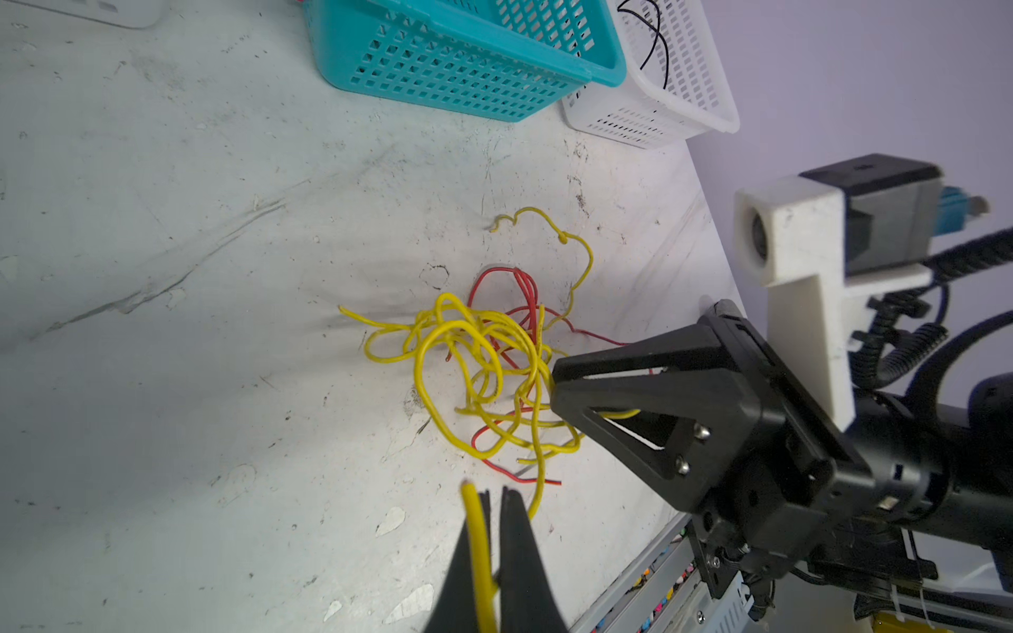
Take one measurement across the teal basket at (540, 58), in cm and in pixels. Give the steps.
Actual span ≈ 24.2 cm
Edge pixels: (316, 60), (623, 60)
Span in pixels = 623 - 316 = 307 px
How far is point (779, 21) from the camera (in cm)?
56.3
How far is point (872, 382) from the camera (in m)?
0.155
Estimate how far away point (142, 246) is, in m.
0.180
